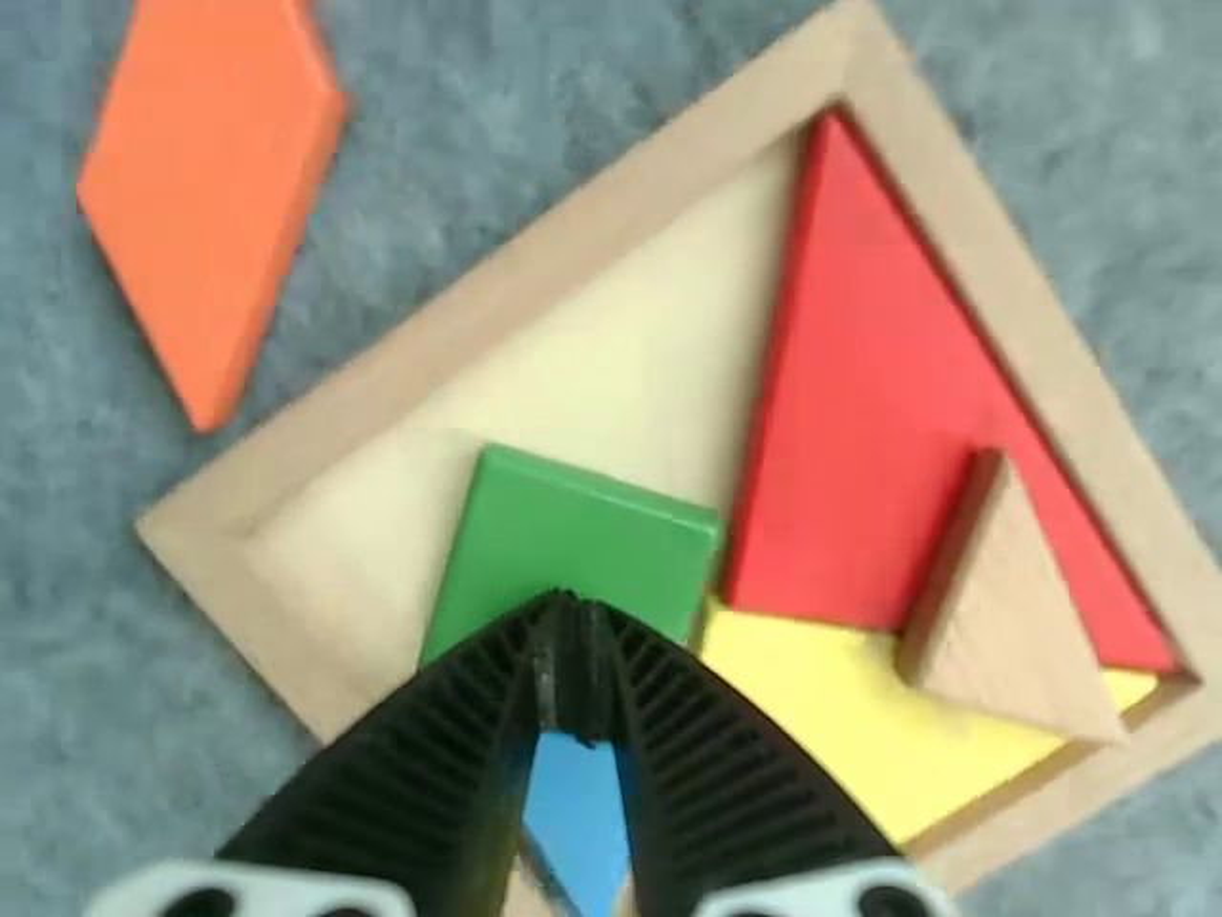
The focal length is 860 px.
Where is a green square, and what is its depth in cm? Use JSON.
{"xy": [575, 543], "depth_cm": 11.5}
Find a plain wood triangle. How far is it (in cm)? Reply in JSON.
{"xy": [1005, 612], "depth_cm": 11.2}
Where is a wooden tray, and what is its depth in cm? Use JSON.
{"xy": [480, 289], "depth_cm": 10.8}
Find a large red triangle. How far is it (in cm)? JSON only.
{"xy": [877, 384], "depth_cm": 11.2}
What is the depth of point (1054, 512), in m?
0.12
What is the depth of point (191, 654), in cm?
12.6
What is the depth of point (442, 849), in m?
0.08
